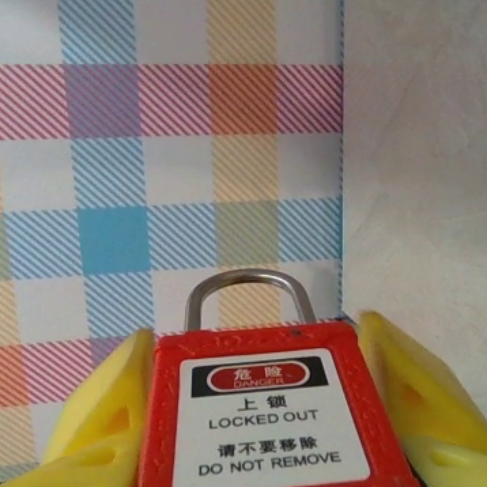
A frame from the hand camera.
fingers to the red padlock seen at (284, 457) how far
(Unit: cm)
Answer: 2.0 centimeters
